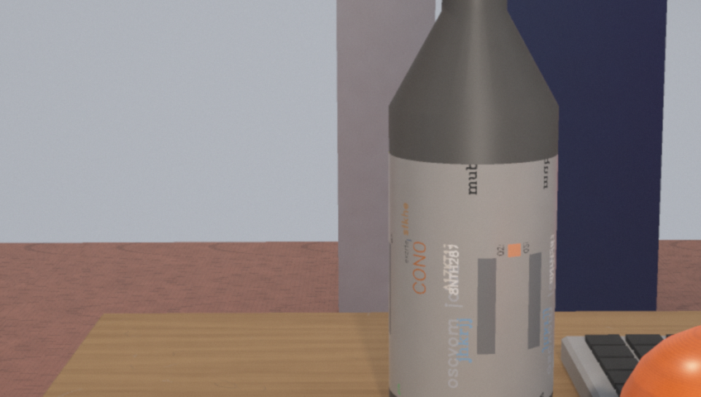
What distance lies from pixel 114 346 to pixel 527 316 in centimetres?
24.1

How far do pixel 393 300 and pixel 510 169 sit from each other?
0.07 metres

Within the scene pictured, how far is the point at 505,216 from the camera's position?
1.673ft

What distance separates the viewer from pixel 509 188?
1.668 ft

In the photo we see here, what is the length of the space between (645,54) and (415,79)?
312.2 centimetres

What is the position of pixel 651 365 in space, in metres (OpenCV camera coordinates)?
(0.097, 0.054, 0.425)

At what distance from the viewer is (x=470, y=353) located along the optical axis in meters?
0.52

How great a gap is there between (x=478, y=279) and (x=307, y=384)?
12.9 centimetres

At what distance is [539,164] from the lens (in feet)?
1.69

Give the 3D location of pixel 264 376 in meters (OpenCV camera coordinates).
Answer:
(-0.040, 0.083, 0.619)

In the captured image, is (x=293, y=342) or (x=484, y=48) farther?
(x=293, y=342)

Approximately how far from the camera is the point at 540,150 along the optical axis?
1.687ft

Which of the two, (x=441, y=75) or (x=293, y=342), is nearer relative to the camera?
(x=441, y=75)

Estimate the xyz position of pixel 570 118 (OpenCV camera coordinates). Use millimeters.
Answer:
(591, -214, 3562)

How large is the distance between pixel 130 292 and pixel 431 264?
3.85m

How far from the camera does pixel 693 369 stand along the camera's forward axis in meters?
0.41

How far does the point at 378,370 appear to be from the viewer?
628mm

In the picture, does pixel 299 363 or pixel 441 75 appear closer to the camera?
pixel 441 75

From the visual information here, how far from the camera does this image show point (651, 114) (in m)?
3.56

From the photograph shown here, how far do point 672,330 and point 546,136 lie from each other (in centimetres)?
21.9

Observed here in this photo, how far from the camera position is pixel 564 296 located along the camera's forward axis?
364.7 centimetres
